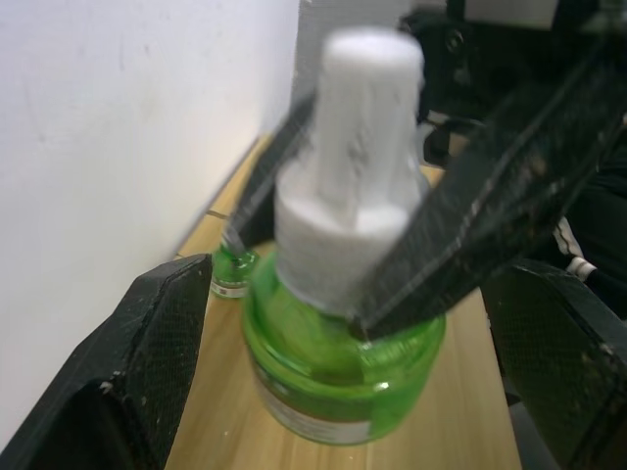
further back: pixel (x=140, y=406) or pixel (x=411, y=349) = pixel (x=411, y=349)
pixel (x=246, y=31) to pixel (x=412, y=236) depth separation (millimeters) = 372
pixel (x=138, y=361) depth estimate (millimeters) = 62
